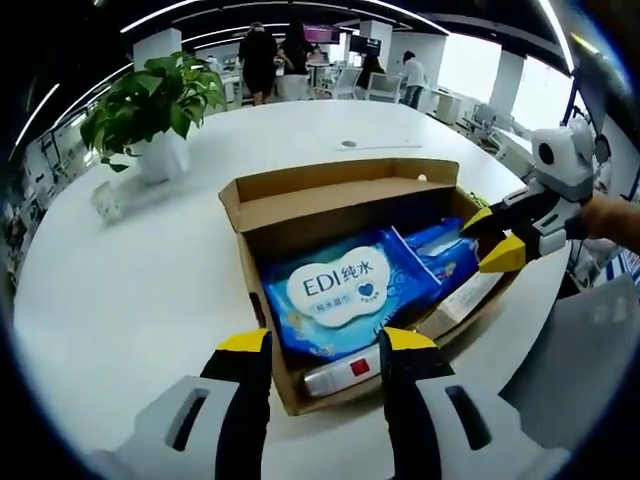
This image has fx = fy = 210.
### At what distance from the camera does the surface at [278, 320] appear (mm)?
Its depth is about 177 mm.

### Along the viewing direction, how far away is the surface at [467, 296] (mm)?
Depth: 173 mm.

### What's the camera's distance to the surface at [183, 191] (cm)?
36.3 cm from the camera.

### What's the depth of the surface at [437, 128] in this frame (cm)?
Close to 77.4 cm.

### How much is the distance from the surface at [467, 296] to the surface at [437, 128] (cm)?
89.8 cm or so.

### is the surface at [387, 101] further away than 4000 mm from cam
No

